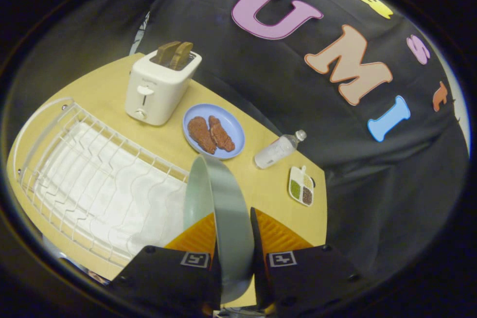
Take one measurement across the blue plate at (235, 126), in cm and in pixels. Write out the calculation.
Physical size ≈ 19.9 cm
Edges: (183, 117), (245, 144)
Apparent size = √((245 − 183)² + (144 − 117)²) = 68 px
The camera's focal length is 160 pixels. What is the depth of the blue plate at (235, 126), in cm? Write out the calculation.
Depth = focal length × physical size / apparent size = 160 × 19.9 / 68 = 46.8 cm
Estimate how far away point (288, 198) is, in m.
0.489
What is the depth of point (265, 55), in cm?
50.9
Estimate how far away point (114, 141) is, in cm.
27.3
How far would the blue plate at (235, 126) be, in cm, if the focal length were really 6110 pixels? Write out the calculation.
Depth = focal length × physical size / apparent size = 6110 × 19.9 / 68 = 1788.1 cm
